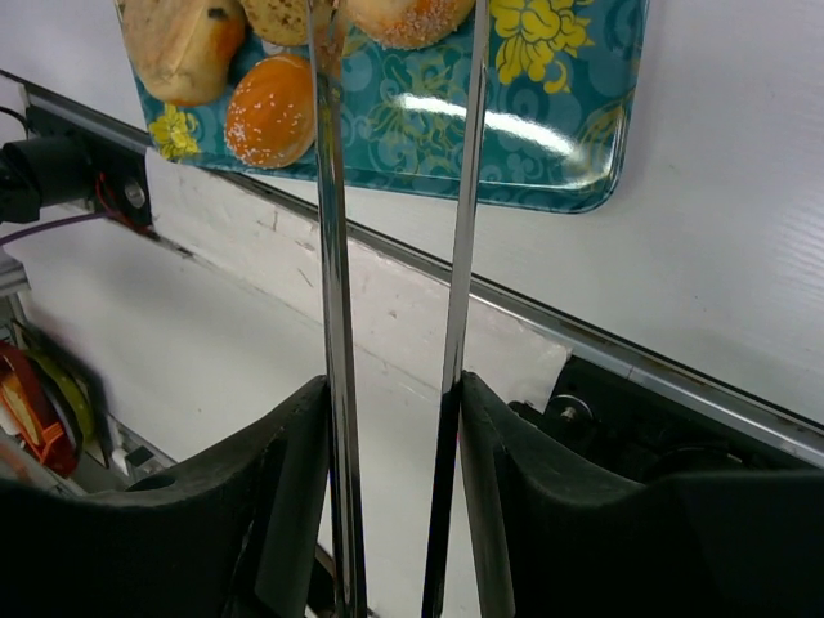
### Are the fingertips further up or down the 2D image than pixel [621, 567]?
The fingertips are further up in the 2D image.

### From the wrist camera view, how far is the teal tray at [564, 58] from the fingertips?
The gap between the jaw tips and the teal tray at [564, 58] is about 18.1 cm.

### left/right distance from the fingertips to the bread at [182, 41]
The left/right displacement of the bread at [182, 41] relative to the tool tip is 13.1 cm left.

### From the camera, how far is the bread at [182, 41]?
Seen from the camera, the bread at [182, 41] lies at a depth of 29.8 cm.

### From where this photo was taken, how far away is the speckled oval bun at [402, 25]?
The range from the camera to the speckled oval bun at [402, 25] is 23.6 cm.

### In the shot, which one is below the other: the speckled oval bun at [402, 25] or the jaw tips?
In the shot, the jaw tips are below the speckled oval bun at [402, 25].

